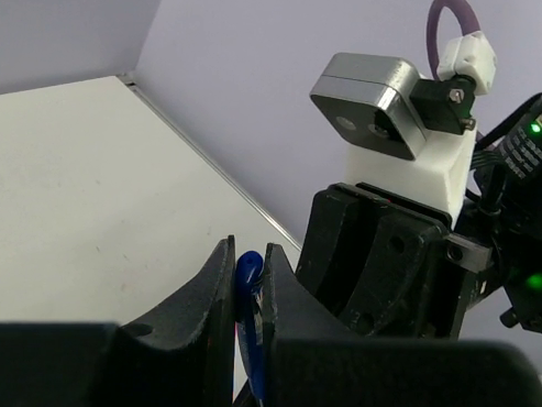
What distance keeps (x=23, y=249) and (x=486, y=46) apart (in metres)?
0.527

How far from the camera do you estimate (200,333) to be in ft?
0.233

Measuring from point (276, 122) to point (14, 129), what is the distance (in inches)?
16.26

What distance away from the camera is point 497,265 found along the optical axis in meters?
0.233

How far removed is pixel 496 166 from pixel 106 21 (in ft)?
2.314

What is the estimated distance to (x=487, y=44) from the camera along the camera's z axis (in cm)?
16.4

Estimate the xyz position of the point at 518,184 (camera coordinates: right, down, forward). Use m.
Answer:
(0.123, -0.010, 0.213)

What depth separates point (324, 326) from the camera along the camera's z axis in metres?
0.079

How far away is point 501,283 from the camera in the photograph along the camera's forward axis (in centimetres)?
24.0

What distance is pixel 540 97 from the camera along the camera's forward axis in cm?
20.9

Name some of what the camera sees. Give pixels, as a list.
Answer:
- blue cap (246, 277)

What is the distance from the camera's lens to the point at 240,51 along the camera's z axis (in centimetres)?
75.6

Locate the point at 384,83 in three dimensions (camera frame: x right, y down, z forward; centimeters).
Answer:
(4.3, -4.6, 16.4)

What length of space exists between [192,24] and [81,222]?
0.422 meters

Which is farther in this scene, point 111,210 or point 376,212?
point 111,210

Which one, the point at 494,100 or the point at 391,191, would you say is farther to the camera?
the point at 494,100

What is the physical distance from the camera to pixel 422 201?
186 mm

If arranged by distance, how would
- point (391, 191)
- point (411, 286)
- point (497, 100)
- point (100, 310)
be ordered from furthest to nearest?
point (497, 100) > point (100, 310) > point (391, 191) > point (411, 286)
